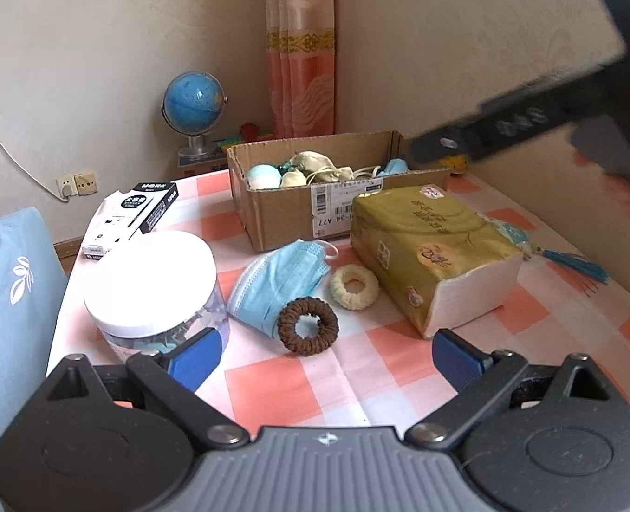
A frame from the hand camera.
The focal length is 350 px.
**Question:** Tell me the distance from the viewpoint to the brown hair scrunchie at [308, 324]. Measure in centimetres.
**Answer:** Estimated at 26.5 centimetres.

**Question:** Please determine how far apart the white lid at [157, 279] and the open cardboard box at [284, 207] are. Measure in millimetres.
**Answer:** Straight line: 142 millimetres.

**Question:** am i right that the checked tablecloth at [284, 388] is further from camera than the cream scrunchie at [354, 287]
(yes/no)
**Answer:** no

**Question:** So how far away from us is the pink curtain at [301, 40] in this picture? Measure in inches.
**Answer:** Roughly 30.0 inches.

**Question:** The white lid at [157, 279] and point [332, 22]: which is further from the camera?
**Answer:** The farther one is point [332, 22].

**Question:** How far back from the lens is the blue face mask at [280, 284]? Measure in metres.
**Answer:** About 0.264 metres.

